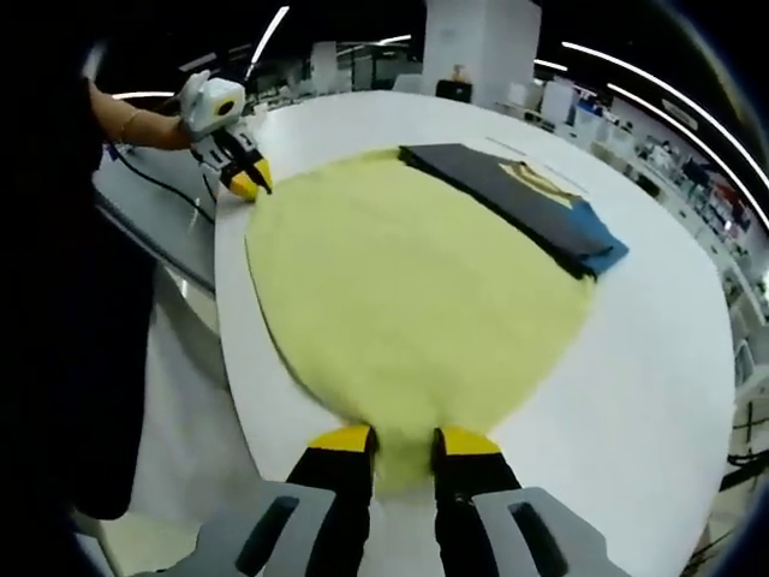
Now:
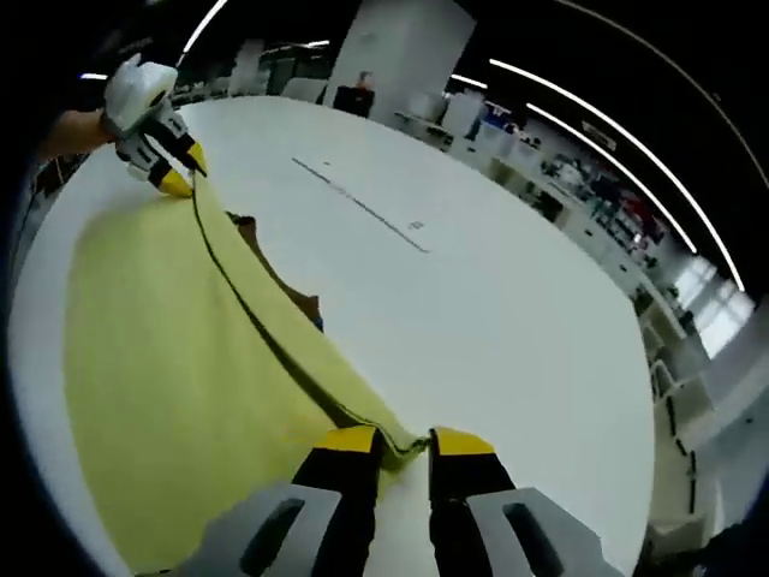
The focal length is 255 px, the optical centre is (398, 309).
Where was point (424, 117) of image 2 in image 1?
[523, 105]
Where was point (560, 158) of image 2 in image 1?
[650, 140]
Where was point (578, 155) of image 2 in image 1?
[666, 136]
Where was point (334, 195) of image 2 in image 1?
[532, 161]
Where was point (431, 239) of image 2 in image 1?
[591, 190]
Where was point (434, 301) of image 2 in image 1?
[605, 213]
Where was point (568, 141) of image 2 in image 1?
[654, 121]
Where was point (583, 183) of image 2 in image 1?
[675, 166]
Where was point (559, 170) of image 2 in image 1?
[651, 153]
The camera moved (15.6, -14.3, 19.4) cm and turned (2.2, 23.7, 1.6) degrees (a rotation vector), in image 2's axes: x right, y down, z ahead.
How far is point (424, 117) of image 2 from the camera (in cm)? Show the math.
In image 1: (523, 105)
Lens distortion: too large to triangulate
Depth ≈ 192.6 cm
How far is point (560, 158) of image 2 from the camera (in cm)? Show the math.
In image 1: (650, 140)
Lens distortion: too large to triangulate
Depth ≈ 437.0 cm
